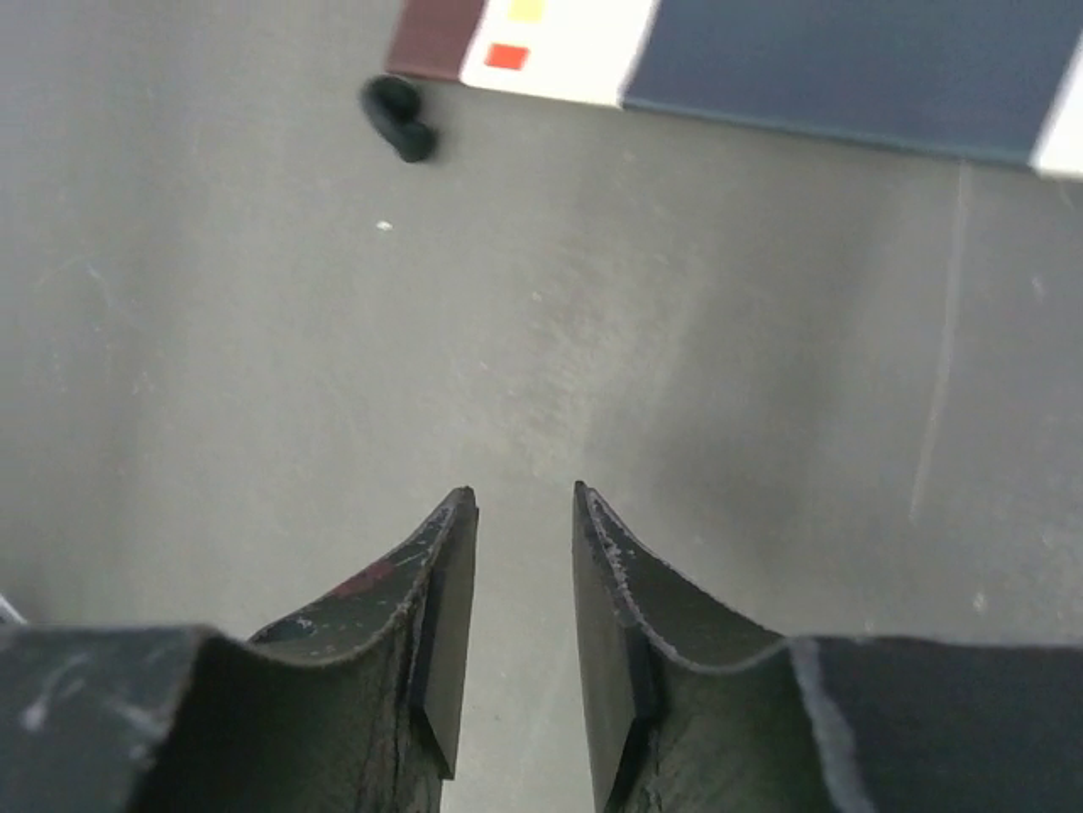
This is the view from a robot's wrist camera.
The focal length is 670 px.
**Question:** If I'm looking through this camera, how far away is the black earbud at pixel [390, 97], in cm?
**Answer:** 20.0 cm

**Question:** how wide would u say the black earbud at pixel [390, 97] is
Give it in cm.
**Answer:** 1.6 cm

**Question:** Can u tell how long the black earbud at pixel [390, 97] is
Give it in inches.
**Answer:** 1.1 in

